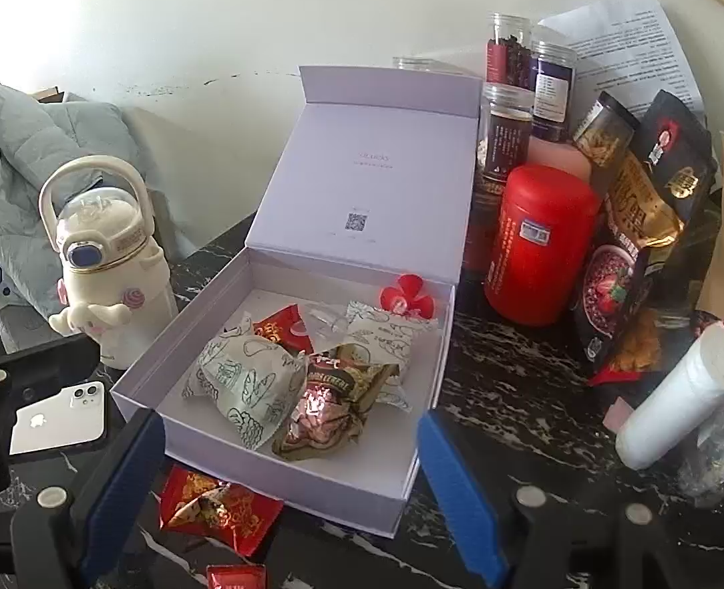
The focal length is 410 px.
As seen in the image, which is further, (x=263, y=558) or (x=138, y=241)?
(x=138, y=241)

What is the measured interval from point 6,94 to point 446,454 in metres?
1.02

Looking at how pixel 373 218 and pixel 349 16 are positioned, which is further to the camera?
pixel 349 16

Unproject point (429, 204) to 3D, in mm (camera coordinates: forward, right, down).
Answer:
(415, 71, -92)

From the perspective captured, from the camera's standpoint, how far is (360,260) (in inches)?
15.75

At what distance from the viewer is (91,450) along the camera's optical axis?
27.0 cm

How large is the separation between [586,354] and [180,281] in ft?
1.54

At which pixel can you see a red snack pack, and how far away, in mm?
(221, 509), 226 mm

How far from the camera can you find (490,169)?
0.42 meters

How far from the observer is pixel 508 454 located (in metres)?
0.30

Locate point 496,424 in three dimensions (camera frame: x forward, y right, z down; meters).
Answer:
(0.327, 0.118, 0.109)

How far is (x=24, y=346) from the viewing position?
63.6 cm

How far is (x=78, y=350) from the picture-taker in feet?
0.40

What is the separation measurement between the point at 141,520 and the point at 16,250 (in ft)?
2.13

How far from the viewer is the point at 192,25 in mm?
624

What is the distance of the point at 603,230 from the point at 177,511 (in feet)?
1.50

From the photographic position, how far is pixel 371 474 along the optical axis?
0.28m

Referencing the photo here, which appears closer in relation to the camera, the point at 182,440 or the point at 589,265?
the point at 182,440
